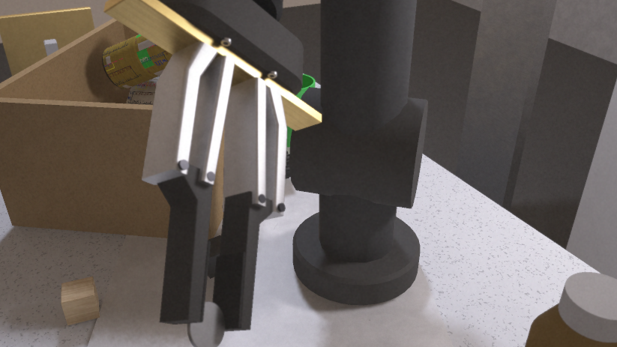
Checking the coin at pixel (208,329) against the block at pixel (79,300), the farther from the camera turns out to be the block.
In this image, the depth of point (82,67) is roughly 78.9 cm.
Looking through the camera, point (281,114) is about 28.1 cm away.
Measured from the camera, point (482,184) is 207.6 cm away.
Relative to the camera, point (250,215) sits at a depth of 24.7 cm.
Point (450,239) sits 65.5 cm from the camera.
